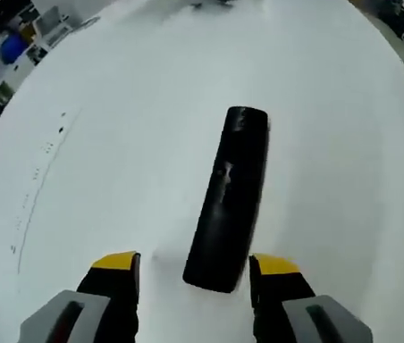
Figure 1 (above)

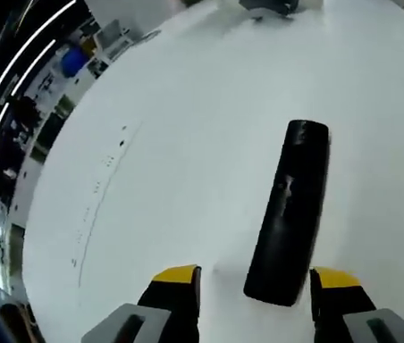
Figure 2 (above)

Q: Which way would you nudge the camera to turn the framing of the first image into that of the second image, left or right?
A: Left.
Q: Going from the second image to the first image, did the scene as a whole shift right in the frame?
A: No.
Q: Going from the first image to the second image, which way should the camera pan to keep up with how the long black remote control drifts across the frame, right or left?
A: Right.
